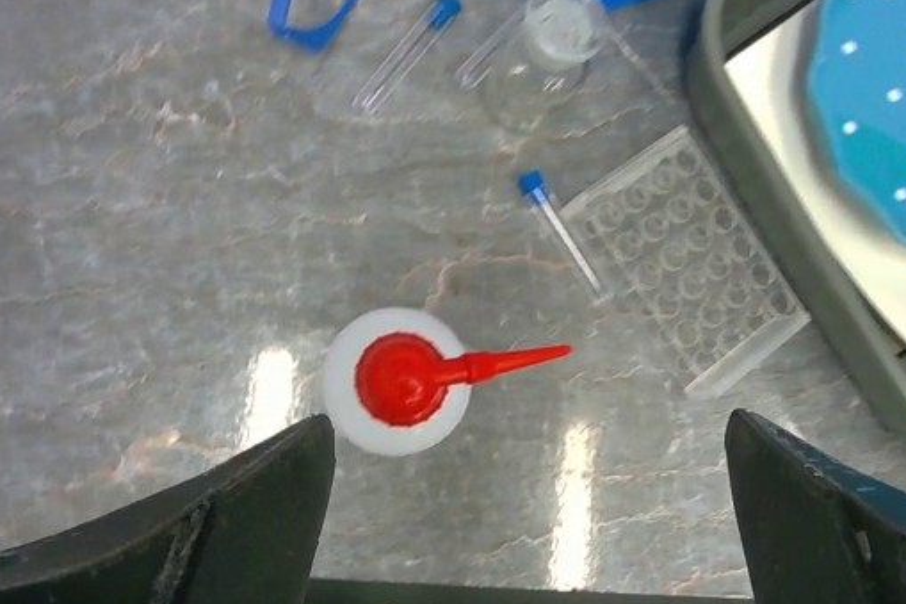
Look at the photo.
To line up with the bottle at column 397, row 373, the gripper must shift left.
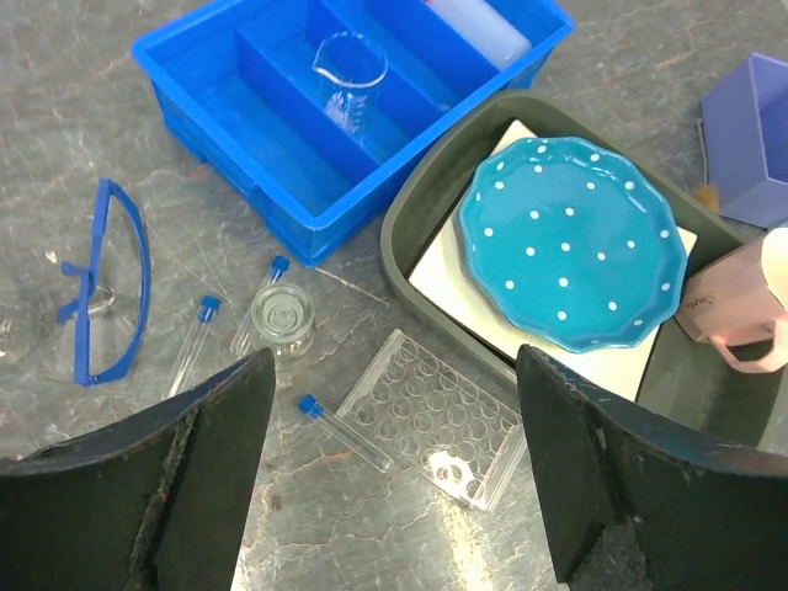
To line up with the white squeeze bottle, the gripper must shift right.
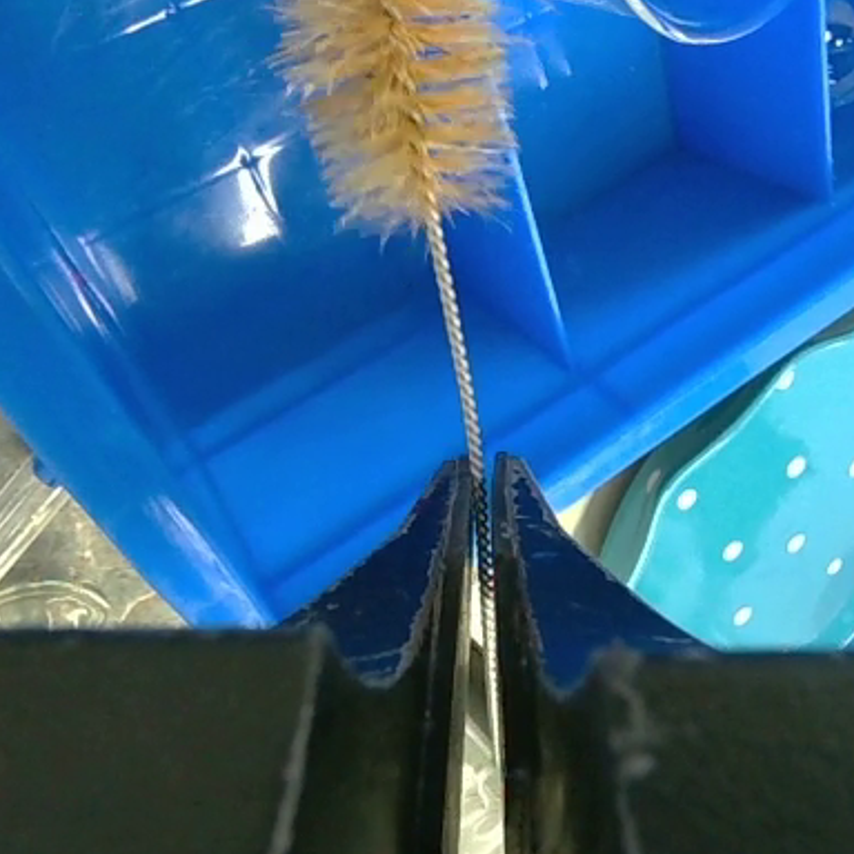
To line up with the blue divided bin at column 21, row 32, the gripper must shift left.
